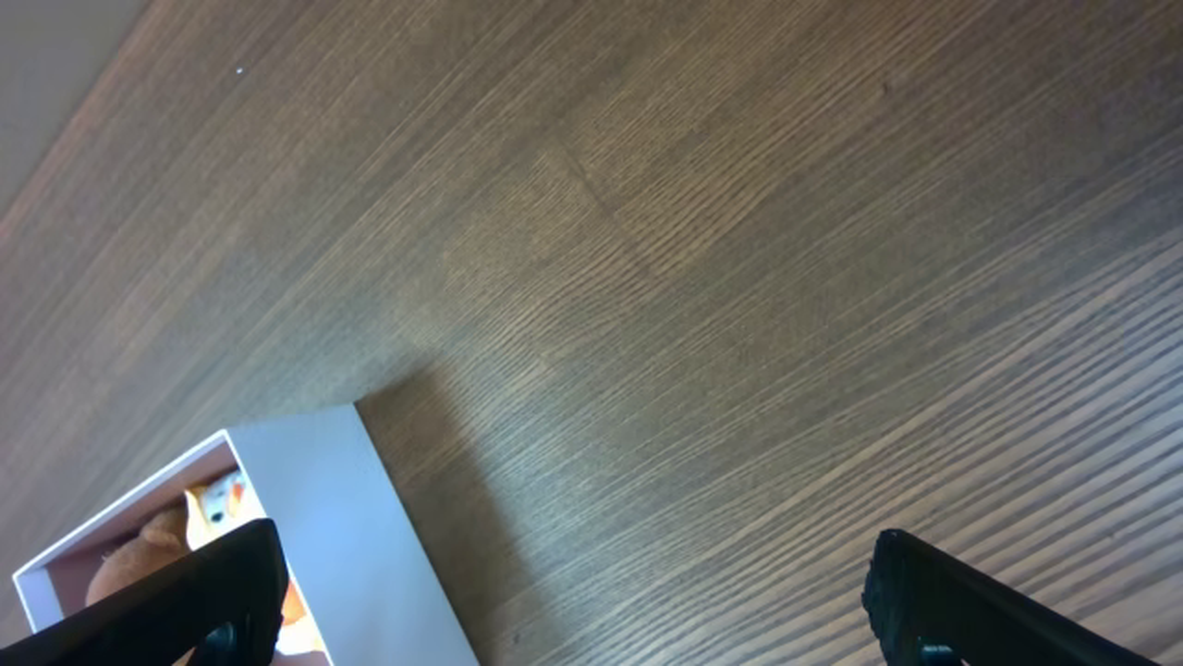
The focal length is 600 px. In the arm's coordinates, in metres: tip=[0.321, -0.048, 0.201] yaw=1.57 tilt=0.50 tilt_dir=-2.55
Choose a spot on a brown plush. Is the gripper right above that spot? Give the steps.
Brown plush: at (158, 546)
Spot straight below the gripper: (715, 394)
Error right in the image ≈ -0.311 m
Error up in the image ≈ -0.095 m
Image right, in the arm's axes = (cos(yaw), sin(yaw)) = (cos(1.57), sin(1.57)) = (0.001, 1.000)
Image up, in the arm's axes = (-sin(yaw), cos(yaw)) = (-1.000, 0.001)
Move = error right × image right + error up × image up = -0.311 × (0.001, 1.000) + (-0.095) × (-1.000, 0.001) = (0.095, -0.311) m
Goal = tip + move = (0.321, -0.048) + (0.095, -0.311) = (0.416, -0.359) m
Distance to move = √(0.095² + (-0.311)²) = 0.325 m
Lined up (within 0.02 m)? 0.325 ≥ 0.02, so no
